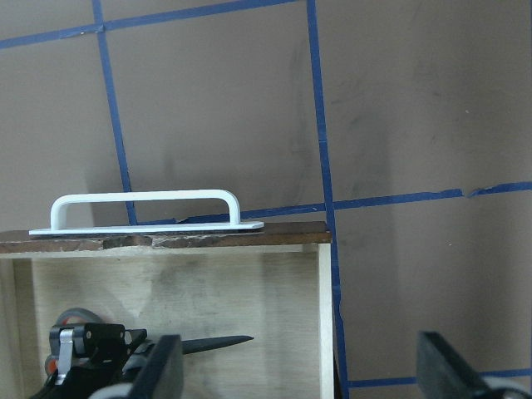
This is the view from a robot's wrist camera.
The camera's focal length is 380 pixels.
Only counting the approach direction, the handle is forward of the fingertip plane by 18.3 cm.
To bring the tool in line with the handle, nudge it left.
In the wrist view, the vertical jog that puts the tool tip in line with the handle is 3.1 cm up.
